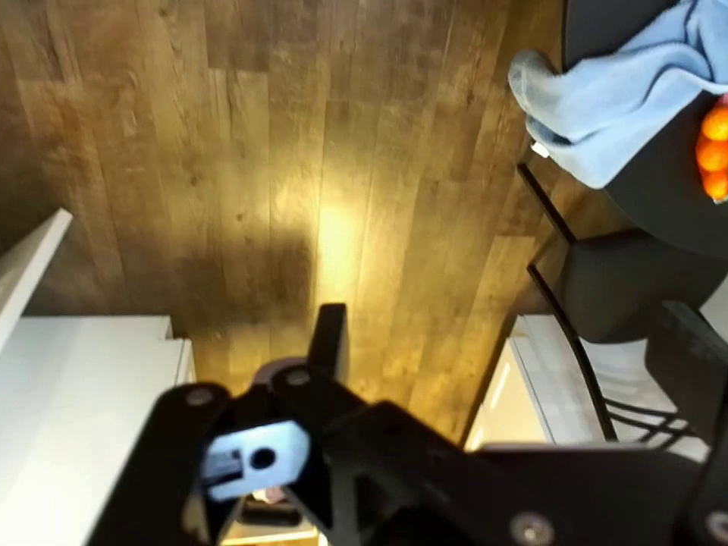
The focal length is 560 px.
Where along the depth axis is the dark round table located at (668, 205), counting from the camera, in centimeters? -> Close to 87.8 cm.
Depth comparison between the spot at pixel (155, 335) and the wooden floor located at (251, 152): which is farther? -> The spot at pixel (155, 335) is farther.
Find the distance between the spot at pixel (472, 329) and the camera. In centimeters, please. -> That's 200.6 cm.
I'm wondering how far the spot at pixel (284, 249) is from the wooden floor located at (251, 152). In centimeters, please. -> I get 32.5 cm.
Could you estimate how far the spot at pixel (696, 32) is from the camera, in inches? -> 26.4 in.
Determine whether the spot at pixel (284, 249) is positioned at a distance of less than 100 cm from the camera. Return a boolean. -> False
